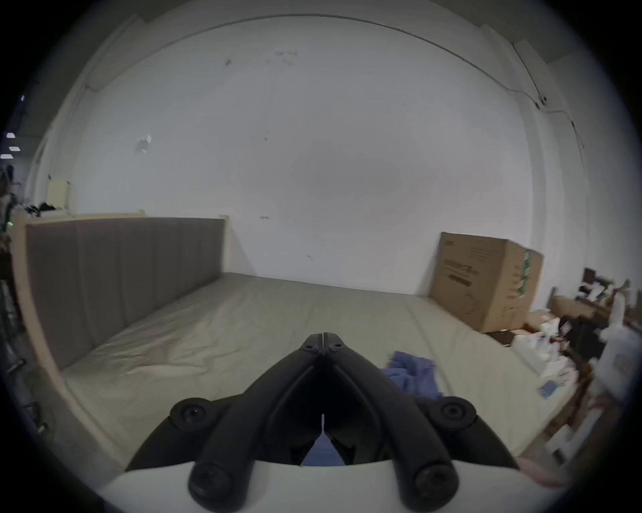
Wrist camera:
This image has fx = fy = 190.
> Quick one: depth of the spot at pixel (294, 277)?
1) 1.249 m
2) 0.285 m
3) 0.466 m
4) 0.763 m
1
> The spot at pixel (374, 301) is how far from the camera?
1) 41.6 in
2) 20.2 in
1
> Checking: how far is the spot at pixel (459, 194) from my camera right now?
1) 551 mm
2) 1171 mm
2
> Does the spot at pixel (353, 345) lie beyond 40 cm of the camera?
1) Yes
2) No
1
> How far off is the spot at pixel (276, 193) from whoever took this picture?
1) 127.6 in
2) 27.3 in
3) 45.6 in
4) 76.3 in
3
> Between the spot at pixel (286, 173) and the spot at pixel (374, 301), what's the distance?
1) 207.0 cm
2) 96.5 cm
2
